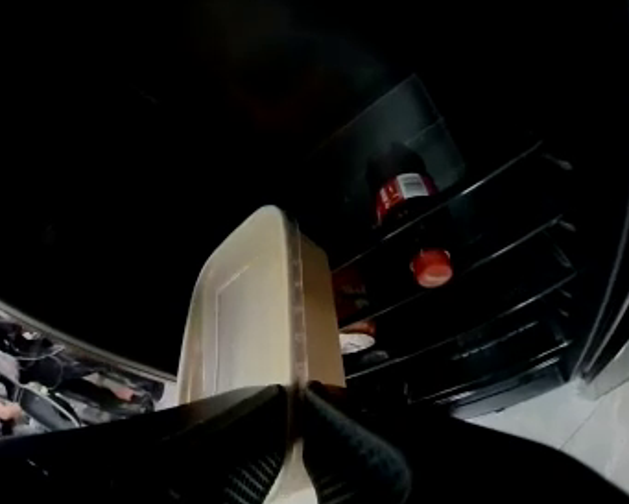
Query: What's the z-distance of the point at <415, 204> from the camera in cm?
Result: roughly 21.7 cm
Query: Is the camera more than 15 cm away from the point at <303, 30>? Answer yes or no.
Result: yes
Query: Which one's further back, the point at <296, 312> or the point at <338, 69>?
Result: the point at <338, 69>
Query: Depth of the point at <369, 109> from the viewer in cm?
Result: roughly 33.8 cm
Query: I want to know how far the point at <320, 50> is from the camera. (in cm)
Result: roughly 29.1 cm
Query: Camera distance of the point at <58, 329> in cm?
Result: roughly 16.2 cm
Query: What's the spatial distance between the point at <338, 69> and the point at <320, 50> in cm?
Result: roughly 3.1 cm
